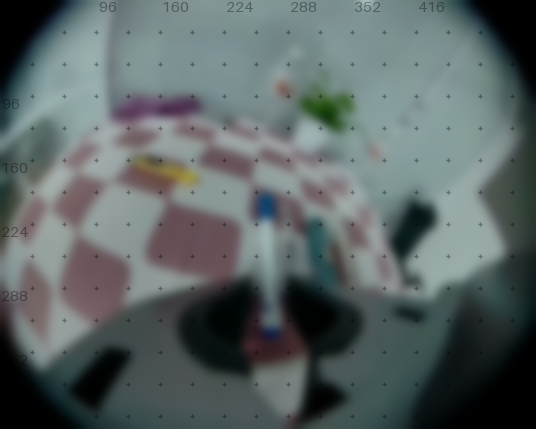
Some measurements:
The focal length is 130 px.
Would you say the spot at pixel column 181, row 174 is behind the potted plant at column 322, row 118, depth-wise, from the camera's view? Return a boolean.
False
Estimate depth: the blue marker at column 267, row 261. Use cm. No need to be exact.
11 cm
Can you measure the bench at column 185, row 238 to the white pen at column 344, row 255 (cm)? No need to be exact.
20 cm
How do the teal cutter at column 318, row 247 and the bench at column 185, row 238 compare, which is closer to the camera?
The bench
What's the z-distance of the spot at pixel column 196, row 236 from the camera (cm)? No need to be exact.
11 cm
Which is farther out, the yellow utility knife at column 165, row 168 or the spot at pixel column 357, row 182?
The spot at pixel column 357, row 182
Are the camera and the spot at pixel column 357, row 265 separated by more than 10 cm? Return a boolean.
True
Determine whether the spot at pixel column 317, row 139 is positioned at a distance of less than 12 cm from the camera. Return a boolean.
False
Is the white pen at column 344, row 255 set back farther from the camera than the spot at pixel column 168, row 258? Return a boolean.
True
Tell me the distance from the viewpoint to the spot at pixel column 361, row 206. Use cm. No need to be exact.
31 cm
